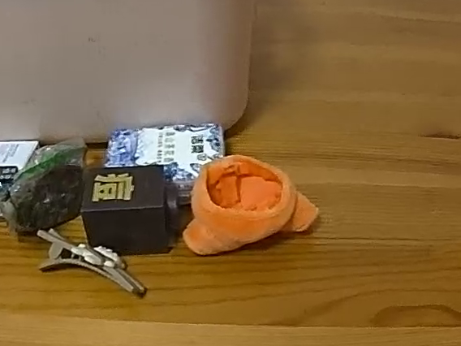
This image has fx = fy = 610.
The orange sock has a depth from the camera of 291 millimeters.
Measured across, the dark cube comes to 41 millimeters.
